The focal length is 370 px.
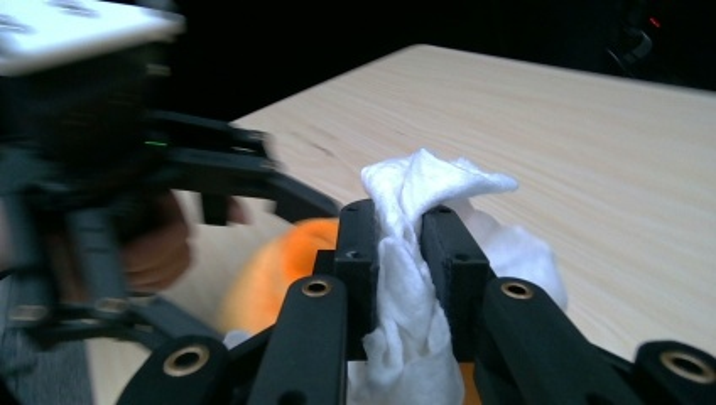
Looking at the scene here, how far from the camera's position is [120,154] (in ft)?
0.518

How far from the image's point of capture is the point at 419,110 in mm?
462

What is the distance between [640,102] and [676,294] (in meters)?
0.270

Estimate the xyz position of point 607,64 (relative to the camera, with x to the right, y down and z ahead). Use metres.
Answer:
(1.003, -0.553, 1.463)

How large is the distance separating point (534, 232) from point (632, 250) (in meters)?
0.061

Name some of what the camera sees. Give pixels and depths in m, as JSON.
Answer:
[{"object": "white tissue", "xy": [414, 253], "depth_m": 0.090}]

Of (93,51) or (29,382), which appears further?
(29,382)

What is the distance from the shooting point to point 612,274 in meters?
0.235

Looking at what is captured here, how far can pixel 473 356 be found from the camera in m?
0.076

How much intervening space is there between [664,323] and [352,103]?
0.410 m

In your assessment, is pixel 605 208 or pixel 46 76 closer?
pixel 46 76

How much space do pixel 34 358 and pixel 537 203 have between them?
1.425 meters

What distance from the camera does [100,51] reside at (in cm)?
13.4

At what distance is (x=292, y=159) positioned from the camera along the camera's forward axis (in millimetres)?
415

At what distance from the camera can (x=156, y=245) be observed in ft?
0.594

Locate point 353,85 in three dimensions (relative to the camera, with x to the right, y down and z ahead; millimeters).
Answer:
(-6, -181, 566)

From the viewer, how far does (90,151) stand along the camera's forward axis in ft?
0.487

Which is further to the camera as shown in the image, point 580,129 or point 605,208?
point 580,129
